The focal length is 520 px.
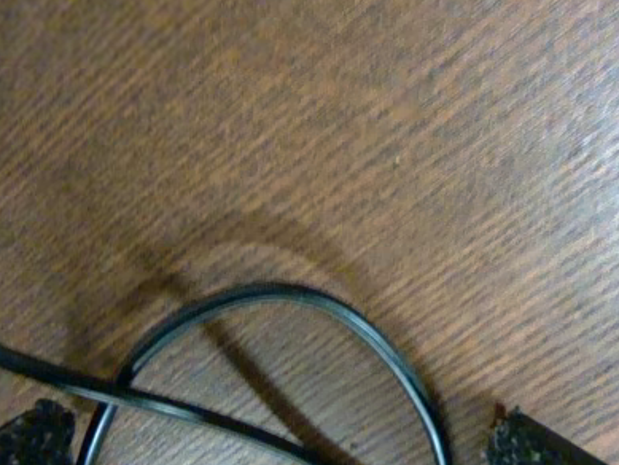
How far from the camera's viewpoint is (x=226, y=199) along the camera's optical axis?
89mm

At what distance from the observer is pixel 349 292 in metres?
0.092

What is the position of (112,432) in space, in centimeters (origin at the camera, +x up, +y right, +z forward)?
(-4.0, -4.0, 10.1)

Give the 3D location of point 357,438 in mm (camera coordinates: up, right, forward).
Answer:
(-40, 9, 99)

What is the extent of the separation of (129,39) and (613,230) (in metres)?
0.086

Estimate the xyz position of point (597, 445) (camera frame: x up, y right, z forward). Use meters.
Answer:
(-0.040, 0.054, 0.097)

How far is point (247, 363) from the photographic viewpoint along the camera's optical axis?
9.6 cm

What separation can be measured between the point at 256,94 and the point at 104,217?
3.5 cm

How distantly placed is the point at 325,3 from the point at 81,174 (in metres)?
0.050

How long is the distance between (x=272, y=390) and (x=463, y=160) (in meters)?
0.054

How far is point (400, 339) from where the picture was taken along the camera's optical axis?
94 millimetres

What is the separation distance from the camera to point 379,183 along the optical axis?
0.088 m

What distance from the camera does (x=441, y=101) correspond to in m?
0.084

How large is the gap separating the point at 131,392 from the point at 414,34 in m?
0.080

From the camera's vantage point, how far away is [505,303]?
91 mm

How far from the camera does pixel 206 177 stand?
89mm

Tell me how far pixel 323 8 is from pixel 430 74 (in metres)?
0.020

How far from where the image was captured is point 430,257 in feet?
0.295
